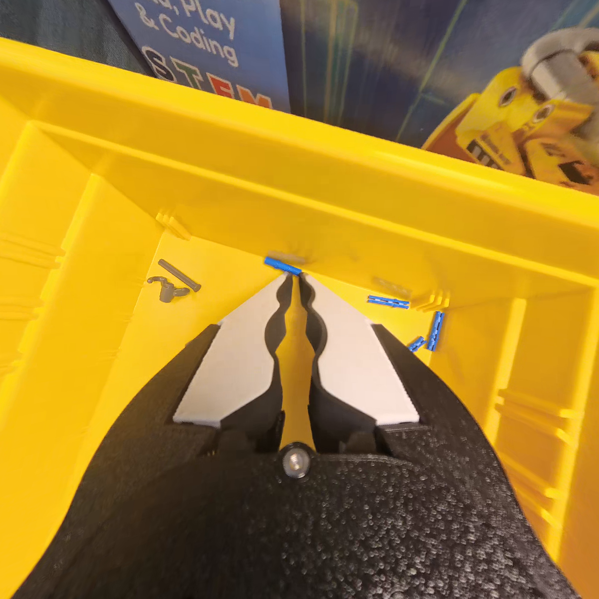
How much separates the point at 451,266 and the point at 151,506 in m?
0.109

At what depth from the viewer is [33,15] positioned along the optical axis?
3.245 feet

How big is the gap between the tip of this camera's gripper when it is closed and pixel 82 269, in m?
0.107

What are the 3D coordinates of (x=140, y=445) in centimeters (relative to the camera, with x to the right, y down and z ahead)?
(-3.7, 3.4, 5.8)

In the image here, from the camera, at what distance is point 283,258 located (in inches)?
5.81

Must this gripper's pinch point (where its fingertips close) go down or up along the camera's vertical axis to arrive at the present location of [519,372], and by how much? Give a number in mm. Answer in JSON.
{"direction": "down", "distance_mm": 43}

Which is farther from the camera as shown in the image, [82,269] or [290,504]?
[82,269]

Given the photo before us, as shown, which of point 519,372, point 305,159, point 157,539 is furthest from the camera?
point 519,372

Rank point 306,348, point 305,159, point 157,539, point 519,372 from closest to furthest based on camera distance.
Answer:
point 157,539, point 305,159, point 519,372, point 306,348

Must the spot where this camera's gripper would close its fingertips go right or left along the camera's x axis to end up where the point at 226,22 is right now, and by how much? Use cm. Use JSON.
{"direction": "left", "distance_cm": 1.7}

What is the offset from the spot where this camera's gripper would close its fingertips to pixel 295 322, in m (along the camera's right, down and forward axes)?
(-0.002, 0.028, 0.001)

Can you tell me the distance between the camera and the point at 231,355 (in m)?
0.082

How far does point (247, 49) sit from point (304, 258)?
0.086m

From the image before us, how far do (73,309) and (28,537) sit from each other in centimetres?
12.8

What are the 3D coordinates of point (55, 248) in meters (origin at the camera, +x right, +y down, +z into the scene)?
(-0.102, -0.021, 0.105)

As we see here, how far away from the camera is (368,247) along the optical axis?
3.98 inches

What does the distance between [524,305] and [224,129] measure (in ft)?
0.407

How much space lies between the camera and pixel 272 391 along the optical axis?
7.0 cm

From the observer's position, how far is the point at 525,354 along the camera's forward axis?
0.316 ft

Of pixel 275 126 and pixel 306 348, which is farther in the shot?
pixel 306 348

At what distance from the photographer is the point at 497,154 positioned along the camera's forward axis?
0.197 feet

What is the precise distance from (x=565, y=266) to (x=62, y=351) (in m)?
0.201

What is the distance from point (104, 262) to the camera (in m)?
0.126

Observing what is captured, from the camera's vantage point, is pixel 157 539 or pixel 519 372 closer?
pixel 157 539

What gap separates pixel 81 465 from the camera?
0.484 feet

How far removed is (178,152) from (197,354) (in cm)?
6.5

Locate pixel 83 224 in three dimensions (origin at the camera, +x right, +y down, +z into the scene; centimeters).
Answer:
(-9.5, -3.3, 11.1)
